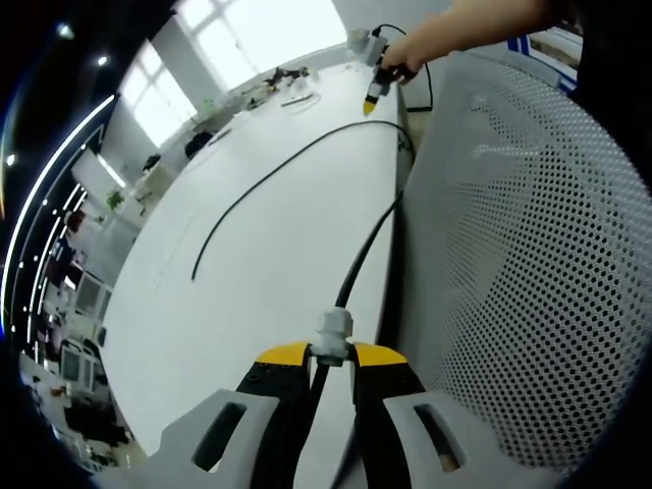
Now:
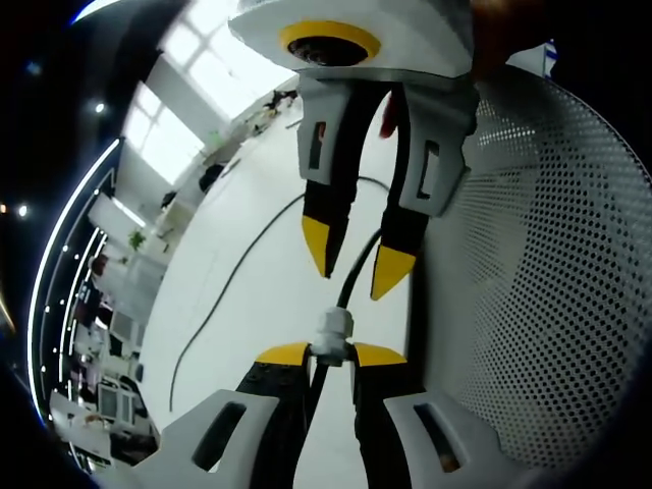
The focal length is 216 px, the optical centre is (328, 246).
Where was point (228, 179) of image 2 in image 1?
[215, 148]
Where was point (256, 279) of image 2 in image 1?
[228, 249]
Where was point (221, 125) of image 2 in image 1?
[217, 94]
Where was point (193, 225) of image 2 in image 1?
[172, 190]
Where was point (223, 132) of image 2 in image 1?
[218, 102]
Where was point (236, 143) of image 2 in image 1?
[229, 113]
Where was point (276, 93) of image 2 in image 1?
[278, 70]
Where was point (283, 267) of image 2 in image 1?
[258, 239]
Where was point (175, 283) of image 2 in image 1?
[147, 247]
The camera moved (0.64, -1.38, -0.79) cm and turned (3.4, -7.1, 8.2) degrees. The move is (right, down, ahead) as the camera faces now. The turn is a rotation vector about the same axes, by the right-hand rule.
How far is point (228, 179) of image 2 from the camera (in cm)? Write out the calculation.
Same point in image 1: (215, 148)
Lens distortion: too large to triangulate
Depth by eye: about 104.9 cm
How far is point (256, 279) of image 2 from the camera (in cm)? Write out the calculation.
Same point in image 1: (228, 249)
Lens distortion: too large to triangulate
Depth by eye: about 43.3 cm
